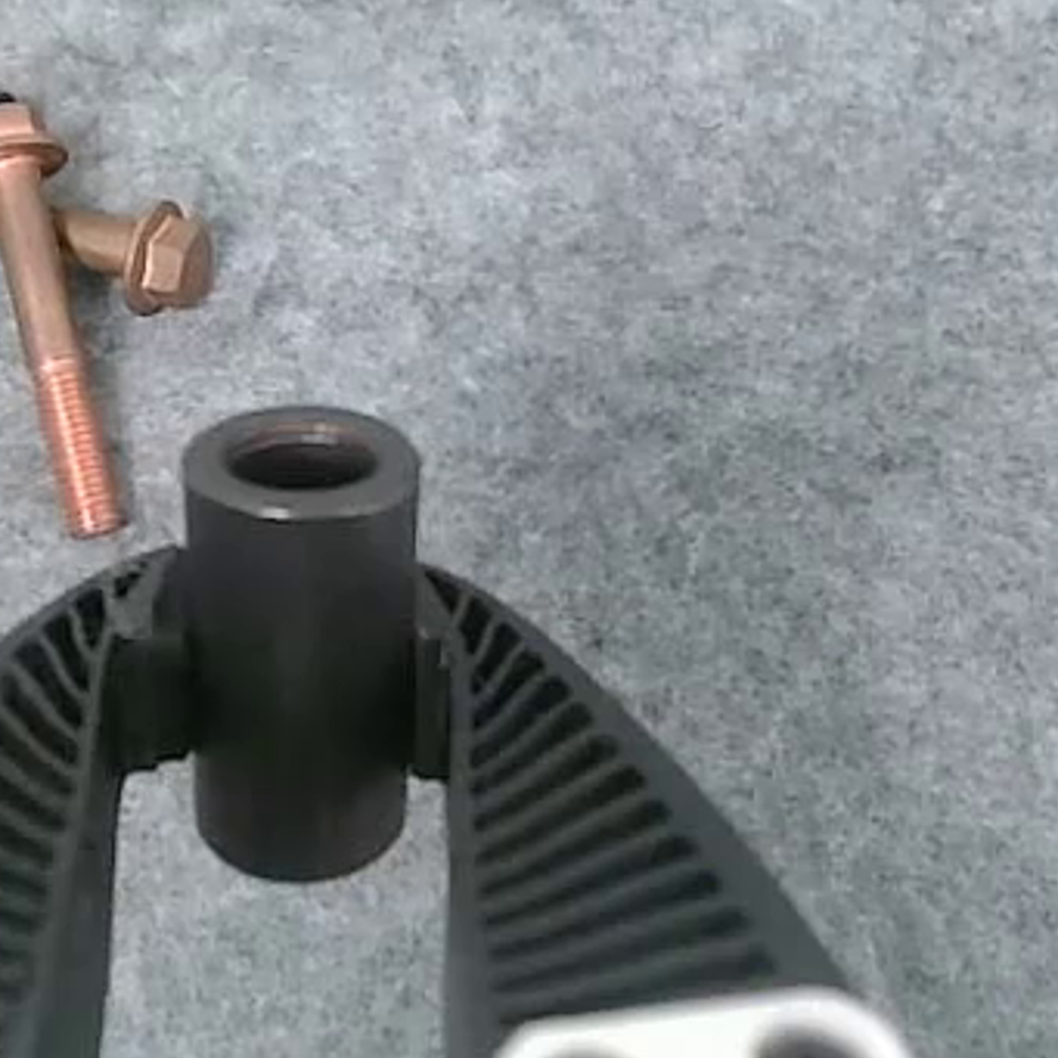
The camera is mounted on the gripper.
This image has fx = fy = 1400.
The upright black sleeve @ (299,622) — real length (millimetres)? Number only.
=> 43
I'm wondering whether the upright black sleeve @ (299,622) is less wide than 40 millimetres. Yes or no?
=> yes
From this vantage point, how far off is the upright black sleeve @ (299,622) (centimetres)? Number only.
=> 11.7
